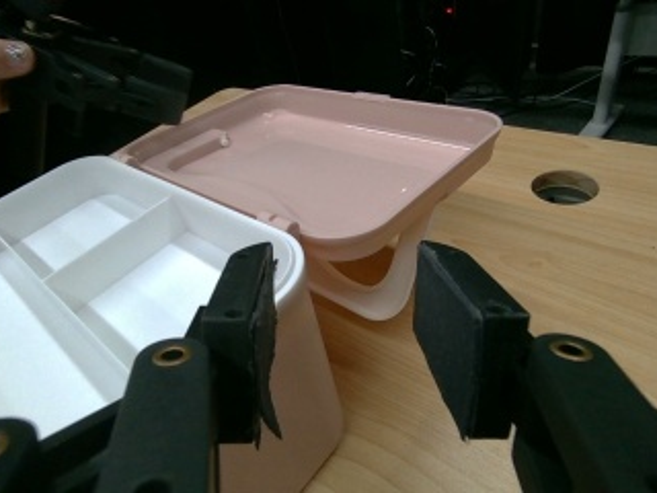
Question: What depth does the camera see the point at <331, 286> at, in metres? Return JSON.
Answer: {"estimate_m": 0.285}

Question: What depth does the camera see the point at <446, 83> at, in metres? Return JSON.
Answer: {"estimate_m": 1.942}

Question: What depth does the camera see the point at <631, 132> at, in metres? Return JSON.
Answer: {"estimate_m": 1.573}

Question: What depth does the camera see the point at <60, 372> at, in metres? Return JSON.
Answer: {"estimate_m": 0.184}

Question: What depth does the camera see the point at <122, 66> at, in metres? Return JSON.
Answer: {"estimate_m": 0.330}

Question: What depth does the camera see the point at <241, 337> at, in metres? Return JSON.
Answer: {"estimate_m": 0.070}

